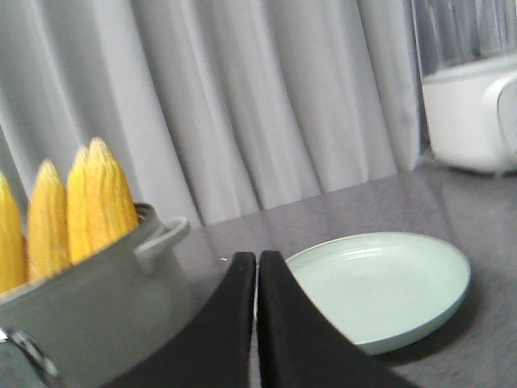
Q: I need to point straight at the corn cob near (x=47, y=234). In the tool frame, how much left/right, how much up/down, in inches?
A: Left: 8.9 inches, then down: 5.5 inches.
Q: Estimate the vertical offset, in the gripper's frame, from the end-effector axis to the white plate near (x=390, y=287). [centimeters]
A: Down: 16.1 centimeters.
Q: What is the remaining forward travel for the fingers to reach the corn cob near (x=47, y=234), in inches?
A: Roughly 11.3 inches.
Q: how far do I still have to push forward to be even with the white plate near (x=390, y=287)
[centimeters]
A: Roughly 21.7 centimeters.
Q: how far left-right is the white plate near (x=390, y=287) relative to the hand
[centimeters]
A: Right: 12.9 centimeters.
